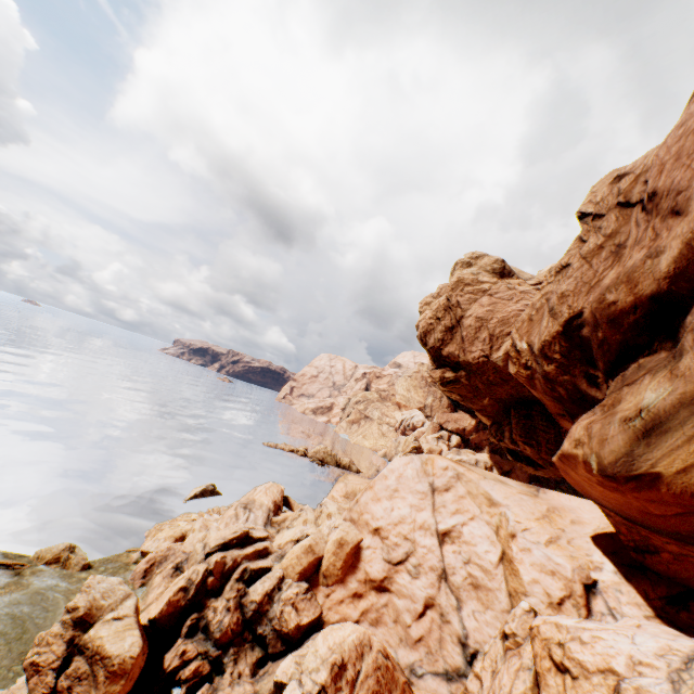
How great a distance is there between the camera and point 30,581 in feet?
49.2

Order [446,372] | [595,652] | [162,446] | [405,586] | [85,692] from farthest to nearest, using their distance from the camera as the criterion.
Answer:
[446,372]
[162,446]
[405,586]
[85,692]
[595,652]

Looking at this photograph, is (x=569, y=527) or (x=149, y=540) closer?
(x=569, y=527)

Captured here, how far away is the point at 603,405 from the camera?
9453 millimetres

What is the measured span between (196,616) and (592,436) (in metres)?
14.9

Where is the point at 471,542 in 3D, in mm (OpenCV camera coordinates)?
(4635, 7306, 12953)

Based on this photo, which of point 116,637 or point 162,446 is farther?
point 162,446

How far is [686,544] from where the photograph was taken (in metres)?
8.56

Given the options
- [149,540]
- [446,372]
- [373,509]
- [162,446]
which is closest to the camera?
[373,509]

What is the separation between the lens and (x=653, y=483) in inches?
305

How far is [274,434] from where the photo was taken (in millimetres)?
69938

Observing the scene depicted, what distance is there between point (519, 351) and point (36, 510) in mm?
28279

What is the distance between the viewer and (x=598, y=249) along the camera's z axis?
11.9m

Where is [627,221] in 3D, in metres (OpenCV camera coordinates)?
(9.03, -4.04, 11.18)

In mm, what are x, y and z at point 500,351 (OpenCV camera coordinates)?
(17162, 546, 38812)

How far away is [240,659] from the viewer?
1269 centimetres

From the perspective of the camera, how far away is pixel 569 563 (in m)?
10.7

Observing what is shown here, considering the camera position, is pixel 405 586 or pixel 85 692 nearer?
pixel 85 692

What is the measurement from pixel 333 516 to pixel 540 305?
13.3m

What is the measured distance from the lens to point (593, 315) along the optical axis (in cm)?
991

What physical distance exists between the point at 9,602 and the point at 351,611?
13138mm

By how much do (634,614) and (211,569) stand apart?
1397 cm

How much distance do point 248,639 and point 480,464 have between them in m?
65.7
